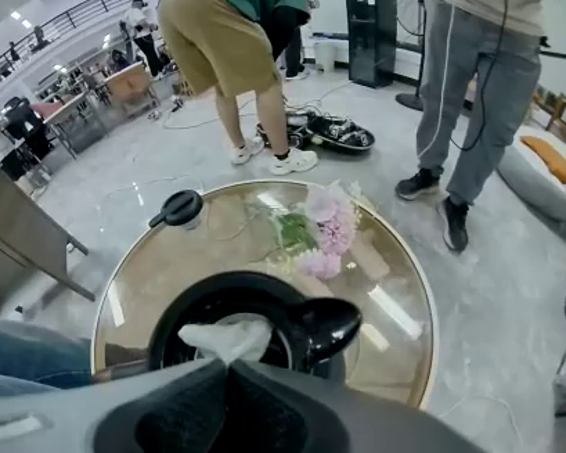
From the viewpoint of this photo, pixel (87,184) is 154 cm away.
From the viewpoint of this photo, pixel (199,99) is 251 cm away.
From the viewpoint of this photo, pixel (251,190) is 48 cm away.
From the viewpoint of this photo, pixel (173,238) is 41 cm away.
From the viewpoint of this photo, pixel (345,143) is 128 cm away.
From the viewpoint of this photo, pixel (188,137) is 177 cm away.
